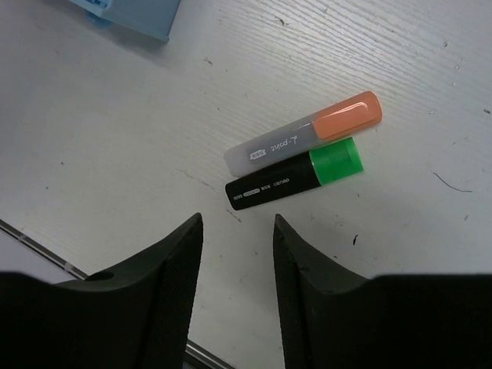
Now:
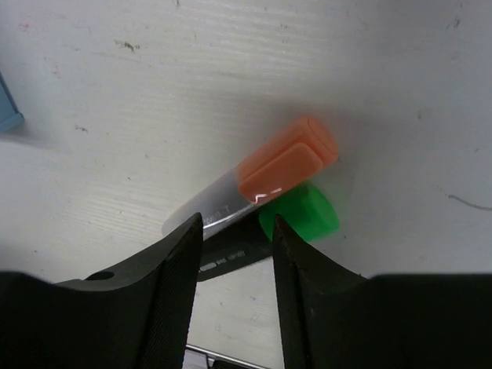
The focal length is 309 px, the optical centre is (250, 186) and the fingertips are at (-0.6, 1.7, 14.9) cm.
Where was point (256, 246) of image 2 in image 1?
[302, 171]
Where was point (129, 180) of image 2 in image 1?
[218, 110]
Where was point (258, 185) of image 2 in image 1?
[326, 124]
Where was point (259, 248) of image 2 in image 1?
[304, 175]
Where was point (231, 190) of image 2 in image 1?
[304, 126]
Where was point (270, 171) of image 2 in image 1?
[337, 116]
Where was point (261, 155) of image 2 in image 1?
[334, 107]
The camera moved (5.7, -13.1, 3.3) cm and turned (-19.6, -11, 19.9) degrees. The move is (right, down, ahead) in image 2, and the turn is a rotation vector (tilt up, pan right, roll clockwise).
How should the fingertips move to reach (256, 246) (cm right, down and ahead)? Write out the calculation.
Match in image 1: (302, 171)
Lens distortion: small
Without the rotation = (302, 171) rotated by (19.6, 11, -19.9) degrees = (343, 25)
Shift in y = 25 − 246 = -221 px
Pixels from centre = 25 − 186 = -161 px
Depth = (focal length × move down − pixels from centre × move ahead) / shift = (309 × (-13.1) − (-161) × 3.3) / (-221) = (-4047.9 − (-531.3)) / (-221) = -3516.6 / (-221) = 15.9 cm
Right of the camera = (x − centre x) × depth / focal length = (256 − 250) × 15.9 / 309 = 0.3 cm
Down from the camera = (y − centre y) × depth / focal length = (246 − 186) × 15.9 / 309 = 3.1 cm
From the fingertips = (right, down, depth) − fingertips = (0.3, 3.1, 15.9) − (-0.6, 1.7, 14.9) = (0.9, 1.4, 1.0) cm
Between the fingers? maybe
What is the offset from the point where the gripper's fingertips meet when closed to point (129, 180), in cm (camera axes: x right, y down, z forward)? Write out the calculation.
Match in image 1: (218, 110)
Lens distortion: small
Without the rotation = (218, 110) rotated by (19.6, 11, -19.9) degrees = (229, -6)
Shift in y = -6 − 180 = -186 px
Pixels from centre = -6 − 186 = -192 px
Depth = (focal length × move down − pixels from centre × move ahead) / shift = (309 × (-13.1) − (-192) × 3.3) / (-186) = (-4047.9 − (-633.6)) / (-186) = -3414.3 / (-186) = 18.4 cm
Right of the camera = (x − centre x) × depth / focal length = (129 − 250) × 18.4 / 309 = -7.2 cm
Down from the camera = (y − centre y) × depth / focal length = (180 − 186) × 18.4 / 309 = -0.4 cm
From the fingertips = (right, down, depth) − fingertips = (-7.2, -0.4, 18.4) − (-0.6, 1.7, 14.9) = (-6.6, -2.1, 3.5) cm
Between the fingers? no
